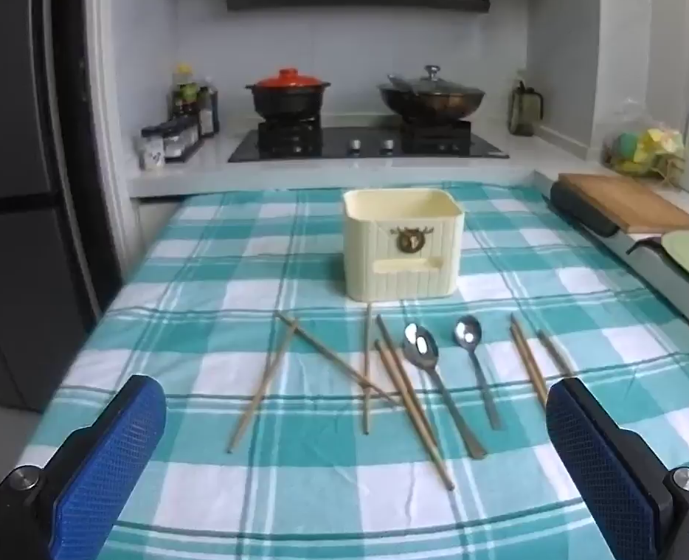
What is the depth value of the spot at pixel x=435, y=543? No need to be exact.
around 12 inches
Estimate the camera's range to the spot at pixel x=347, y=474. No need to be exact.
around 15 inches
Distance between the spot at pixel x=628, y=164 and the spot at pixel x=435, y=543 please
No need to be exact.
around 43 inches
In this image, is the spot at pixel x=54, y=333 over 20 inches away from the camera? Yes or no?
yes
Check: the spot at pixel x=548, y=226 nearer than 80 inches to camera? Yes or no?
yes
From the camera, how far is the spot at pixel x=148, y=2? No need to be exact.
around 41 inches
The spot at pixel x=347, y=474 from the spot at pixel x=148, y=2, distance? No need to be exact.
around 51 inches
